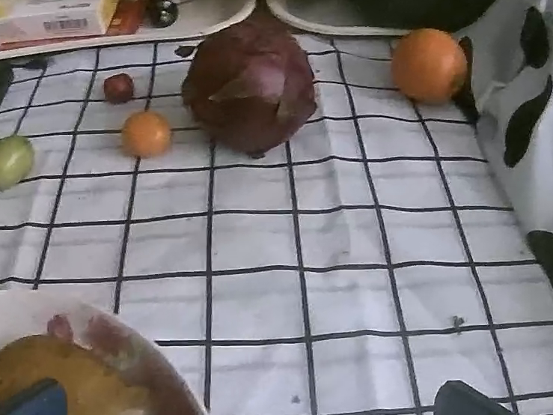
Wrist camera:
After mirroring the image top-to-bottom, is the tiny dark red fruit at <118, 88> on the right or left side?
left
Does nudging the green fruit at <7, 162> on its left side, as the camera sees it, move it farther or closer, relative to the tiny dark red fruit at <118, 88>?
closer
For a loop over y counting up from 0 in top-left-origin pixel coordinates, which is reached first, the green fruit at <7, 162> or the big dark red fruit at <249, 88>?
the big dark red fruit
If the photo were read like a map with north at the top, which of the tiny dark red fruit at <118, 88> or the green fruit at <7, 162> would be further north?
the tiny dark red fruit
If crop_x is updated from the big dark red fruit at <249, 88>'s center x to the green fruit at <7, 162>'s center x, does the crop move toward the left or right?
left
